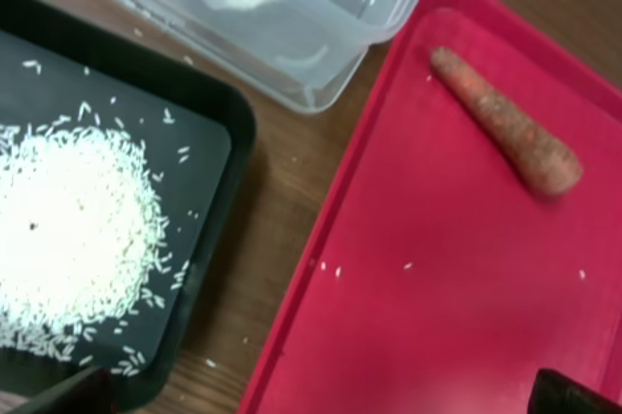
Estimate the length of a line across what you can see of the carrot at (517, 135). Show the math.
Real span: about 14.5 cm
Edges: (434, 53), (570, 188)
Span in the image = sqrt((570 - 434)^2 + (188 - 53)^2) = 192 px
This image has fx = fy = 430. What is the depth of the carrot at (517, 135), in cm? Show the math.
Distance from the camera = focal length * real span / span in the image = 430 * 14.5 / 192 = 32.5 cm
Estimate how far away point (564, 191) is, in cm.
32.9
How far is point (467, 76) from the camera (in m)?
0.318
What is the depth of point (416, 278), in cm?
31.5
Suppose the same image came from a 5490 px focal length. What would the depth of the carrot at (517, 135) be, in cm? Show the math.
Distance from the camera = focal length * real span / span in the image = 5490 * 14.5 / 192 = 414.6 cm
